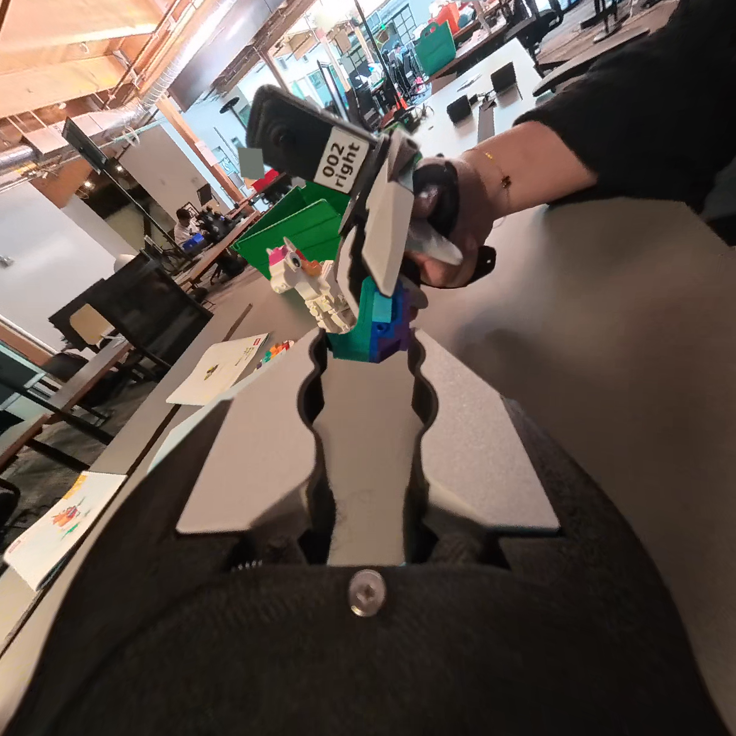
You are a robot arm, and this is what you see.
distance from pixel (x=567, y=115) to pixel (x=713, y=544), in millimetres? Somewhere around 293mm.
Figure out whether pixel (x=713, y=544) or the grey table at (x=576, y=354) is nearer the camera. Pixel (x=713, y=544) is in front.
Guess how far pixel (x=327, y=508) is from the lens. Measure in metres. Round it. Pixel (x=327, y=508) sits about 0.22m away.
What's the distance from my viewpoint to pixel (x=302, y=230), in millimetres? Its depth is about 466mm.
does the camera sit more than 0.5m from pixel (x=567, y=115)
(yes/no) no
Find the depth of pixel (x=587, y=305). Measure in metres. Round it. Looks like 0.21m.
